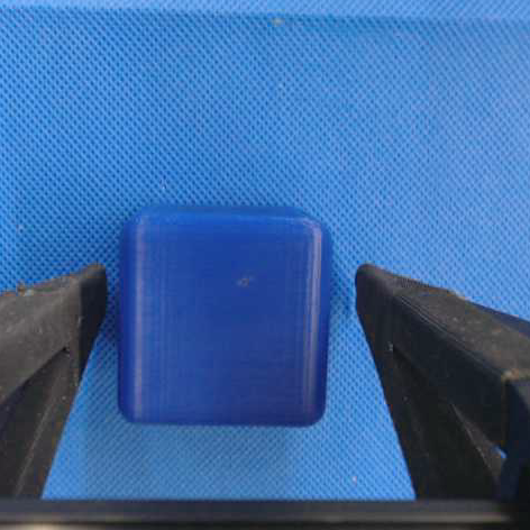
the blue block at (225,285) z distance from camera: 13 cm
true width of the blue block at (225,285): 4 cm
